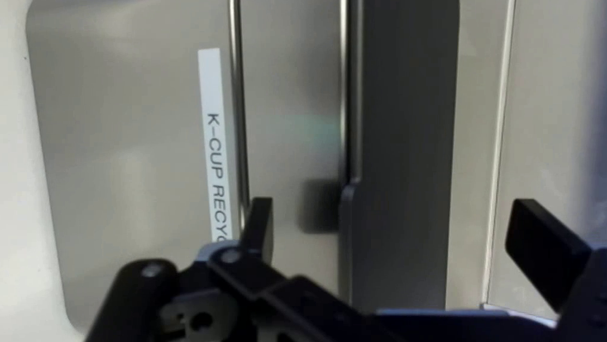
[request] Estimate how far from the lens the surface at (39, 199) is.
[reply] 27.2 cm
[request] Estimate how far from the lens the surface at (574, 121) is.
[reply] 36.7 cm
[request] Estimate how far from the lens the surface at (175, 4) is.
[reply] 18.1 cm
[request] Estimate how far from the lens the surface at (88, 322) is.
[reply] 27.5 cm
[request] Estimate how far from the lens the surface at (220, 268) is.
[reply] 11.1 cm
[request] Estimate how far from the lens the surface at (594, 287) is.
[reply] 9.6 cm
[request] So how far away from us is the surface at (484, 225) in this picture?
[reply] 41.8 cm
[request] Let me check the distance from the surface at (484, 225) to the surface at (594, 287).
[reply] 34.1 cm
